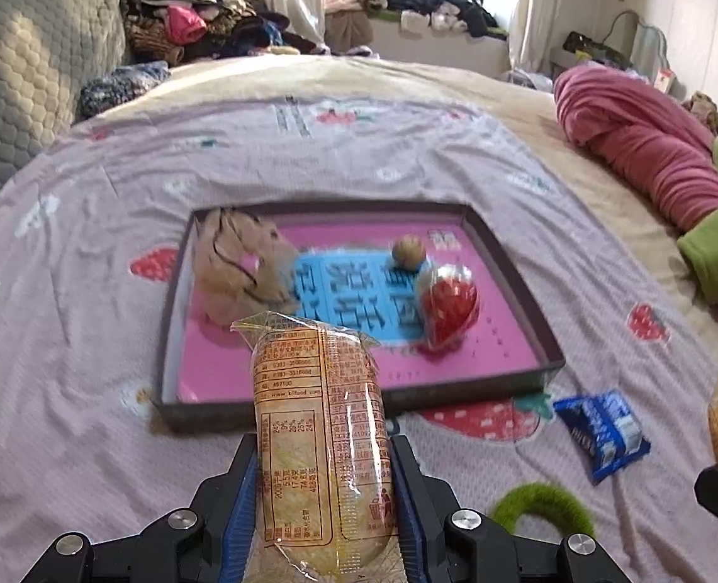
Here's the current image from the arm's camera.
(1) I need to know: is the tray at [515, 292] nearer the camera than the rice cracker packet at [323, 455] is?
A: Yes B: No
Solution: B
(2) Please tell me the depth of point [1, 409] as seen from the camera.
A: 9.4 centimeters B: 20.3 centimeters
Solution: B
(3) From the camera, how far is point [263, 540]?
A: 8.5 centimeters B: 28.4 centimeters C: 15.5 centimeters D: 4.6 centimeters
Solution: A
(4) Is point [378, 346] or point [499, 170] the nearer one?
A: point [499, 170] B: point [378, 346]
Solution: B
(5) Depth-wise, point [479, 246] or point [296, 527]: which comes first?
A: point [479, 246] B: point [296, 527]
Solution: B
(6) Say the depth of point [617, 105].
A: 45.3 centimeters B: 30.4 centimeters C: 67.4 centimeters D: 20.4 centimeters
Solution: C
